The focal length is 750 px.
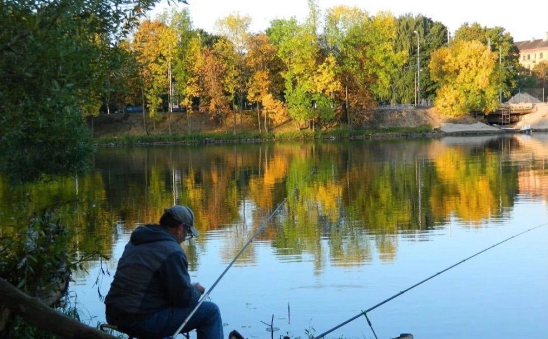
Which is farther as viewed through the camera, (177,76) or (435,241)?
(177,76)

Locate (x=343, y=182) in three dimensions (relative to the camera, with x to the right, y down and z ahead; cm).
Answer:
(229, 43, 2473)

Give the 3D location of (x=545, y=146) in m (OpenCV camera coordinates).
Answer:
(14.93, -1.28, 41.00)

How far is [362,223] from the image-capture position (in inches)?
629

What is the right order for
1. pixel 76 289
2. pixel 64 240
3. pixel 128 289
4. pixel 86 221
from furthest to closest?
pixel 86 221 → pixel 76 289 → pixel 64 240 → pixel 128 289

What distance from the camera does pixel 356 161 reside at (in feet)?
111

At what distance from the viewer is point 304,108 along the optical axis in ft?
191

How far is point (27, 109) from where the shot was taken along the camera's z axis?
21.5 ft

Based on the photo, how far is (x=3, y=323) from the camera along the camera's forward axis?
5.29m

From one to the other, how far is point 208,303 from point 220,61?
2063 inches

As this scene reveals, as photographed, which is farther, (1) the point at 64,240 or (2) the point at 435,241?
(2) the point at 435,241

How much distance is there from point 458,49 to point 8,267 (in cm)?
6118

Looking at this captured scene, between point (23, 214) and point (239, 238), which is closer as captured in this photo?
point (23, 214)

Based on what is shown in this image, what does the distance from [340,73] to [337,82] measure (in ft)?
6.18

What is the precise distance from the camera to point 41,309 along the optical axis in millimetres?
4219

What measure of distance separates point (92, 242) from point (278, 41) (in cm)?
4888

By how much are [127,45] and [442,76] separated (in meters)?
58.8

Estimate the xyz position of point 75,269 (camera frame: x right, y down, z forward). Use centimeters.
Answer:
(-168, 85, 630)

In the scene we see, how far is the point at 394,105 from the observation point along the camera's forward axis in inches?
2675

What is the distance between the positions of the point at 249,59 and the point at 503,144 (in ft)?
72.5

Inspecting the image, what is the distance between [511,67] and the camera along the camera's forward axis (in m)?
71.8

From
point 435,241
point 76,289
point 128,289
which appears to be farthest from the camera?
point 435,241

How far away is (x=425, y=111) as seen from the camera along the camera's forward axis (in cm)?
6341
